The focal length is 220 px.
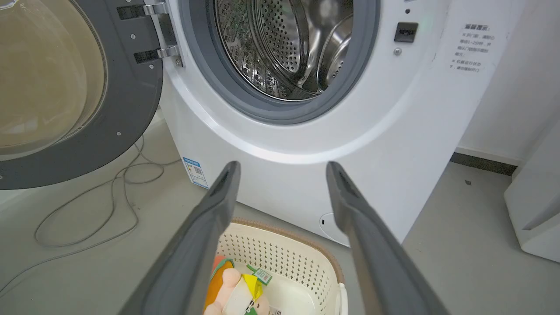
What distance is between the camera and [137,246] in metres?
0.56

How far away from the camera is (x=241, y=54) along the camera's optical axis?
63.3 cm

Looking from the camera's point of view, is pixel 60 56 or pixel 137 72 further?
pixel 137 72

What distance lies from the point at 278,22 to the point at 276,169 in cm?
48.5

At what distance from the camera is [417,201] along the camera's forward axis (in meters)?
0.35

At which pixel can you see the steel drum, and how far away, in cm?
(284,48), 69.7 cm

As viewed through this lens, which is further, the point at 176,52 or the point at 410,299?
the point at 176,52

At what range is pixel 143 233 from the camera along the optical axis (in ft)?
1.96

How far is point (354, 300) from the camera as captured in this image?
1.462 feet

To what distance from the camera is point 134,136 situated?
0.45m

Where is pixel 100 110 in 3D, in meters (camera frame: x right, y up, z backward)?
(-0.329, 0.081, -0.383)

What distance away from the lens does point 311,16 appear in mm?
617

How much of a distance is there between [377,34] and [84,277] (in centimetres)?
79.0

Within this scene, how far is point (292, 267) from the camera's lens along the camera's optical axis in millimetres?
452

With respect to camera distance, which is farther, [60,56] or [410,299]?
[60,56]

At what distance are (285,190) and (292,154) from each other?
0.321 feet

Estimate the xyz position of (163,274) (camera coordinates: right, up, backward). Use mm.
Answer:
(-32, -33, -57)

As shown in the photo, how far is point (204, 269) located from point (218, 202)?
0.079ft
